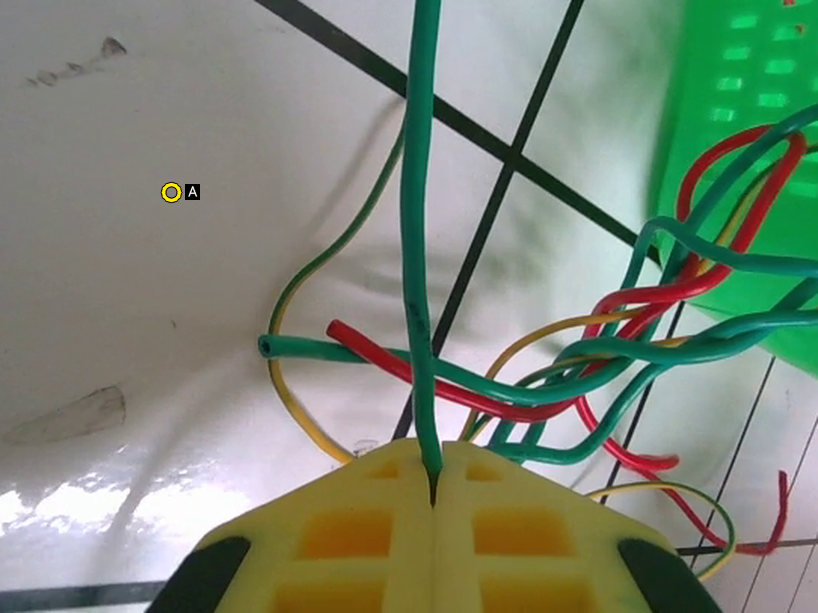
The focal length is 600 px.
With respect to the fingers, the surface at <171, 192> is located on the left.
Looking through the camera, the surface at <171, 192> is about 9.0 centimetres away.
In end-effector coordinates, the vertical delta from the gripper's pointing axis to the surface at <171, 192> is 4.1 centimetres up.
